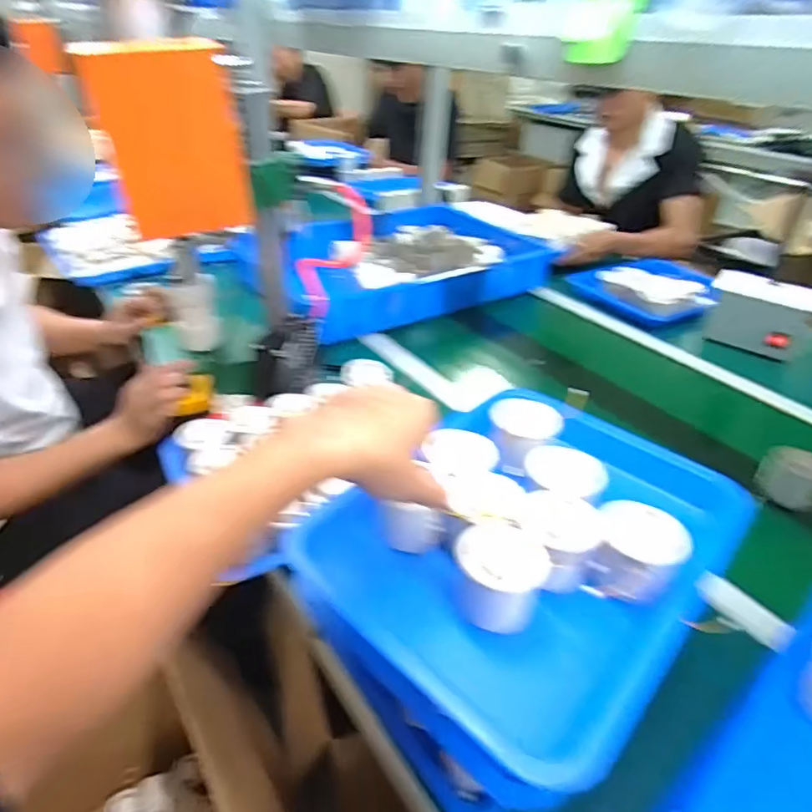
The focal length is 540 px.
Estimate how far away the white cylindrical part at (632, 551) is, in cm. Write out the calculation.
Opposite edges: (601, 534), (692, 553)
Real span ≈ 7.1 cm
Apparent span = √((692 − 601)² + (553 − 534)²) = 93 px
Distance from the camera = focal length × real span / apparent span = 540 × 7.1 / 93 = 41.2 cm
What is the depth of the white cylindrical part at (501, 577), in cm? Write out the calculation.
Opposite edges: (501, 521), (501, 634)
Real span ≈ 8.3 cm
Apparent span = 634 − 521 = 113 px
Distance from the camera = focal length × real span / apparent span = 540 × 8.3 / 113 = 39.7 cm
